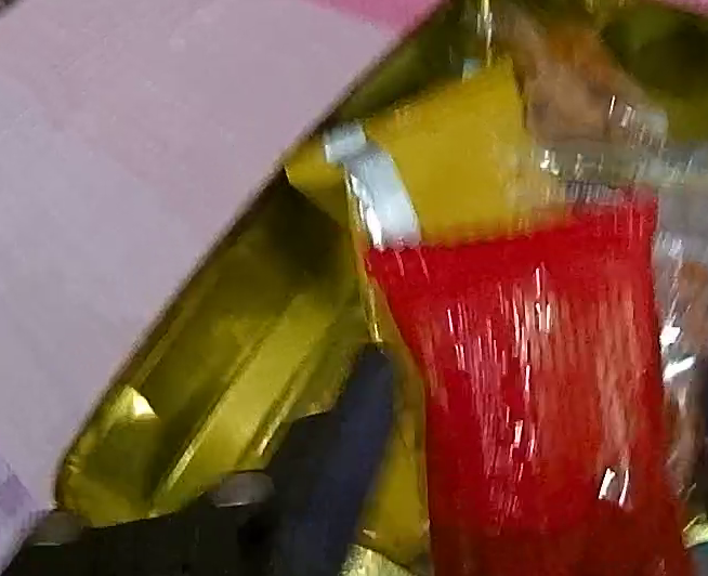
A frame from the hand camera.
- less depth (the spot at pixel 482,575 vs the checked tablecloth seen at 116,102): The spot at pixel 482,575
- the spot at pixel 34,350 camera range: 23.8 centimetres
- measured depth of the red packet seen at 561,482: 10.9 centimetres
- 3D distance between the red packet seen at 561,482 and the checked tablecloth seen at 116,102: 27.2 centimetres
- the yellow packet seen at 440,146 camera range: 17.4 centimetres
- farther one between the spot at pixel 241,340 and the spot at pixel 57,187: The spot at pixel 57,187
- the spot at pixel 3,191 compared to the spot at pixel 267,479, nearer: The spot at pixel 267,479
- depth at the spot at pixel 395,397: 11.4 centimetres
